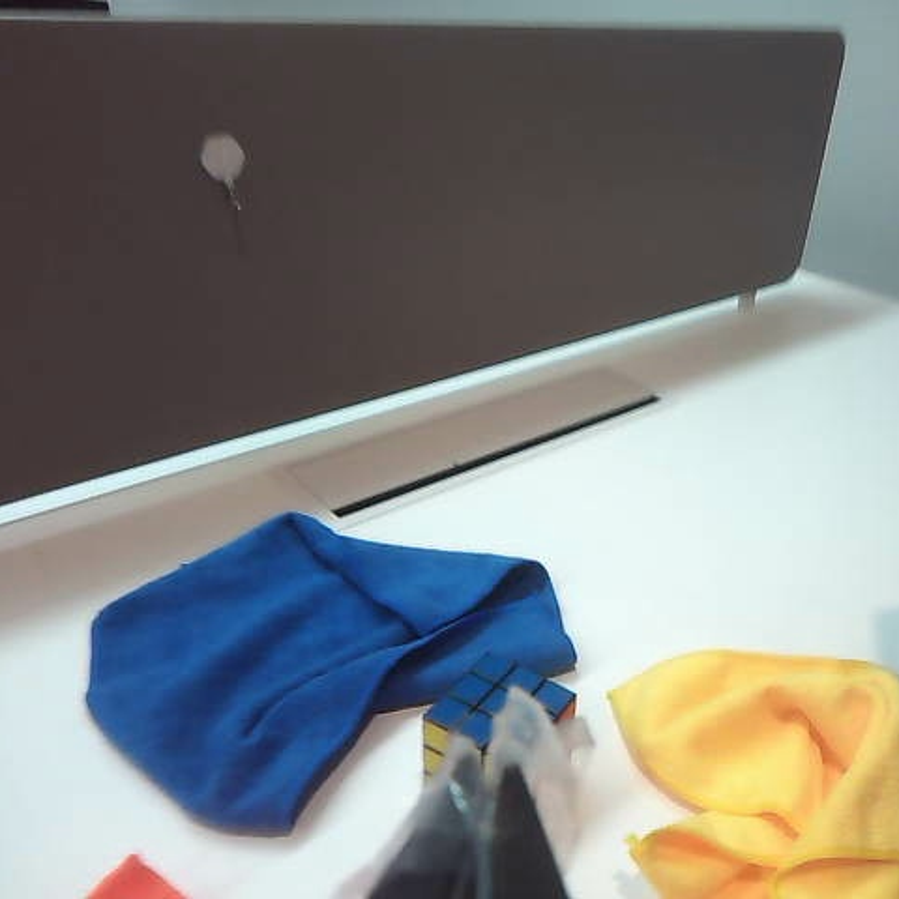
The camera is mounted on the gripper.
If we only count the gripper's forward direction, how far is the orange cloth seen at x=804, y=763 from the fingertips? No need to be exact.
about 25 centimeters
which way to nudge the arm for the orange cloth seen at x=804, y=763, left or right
right
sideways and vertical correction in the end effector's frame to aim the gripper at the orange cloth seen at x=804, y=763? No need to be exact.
right 13 centimeters; down 28 centimeters
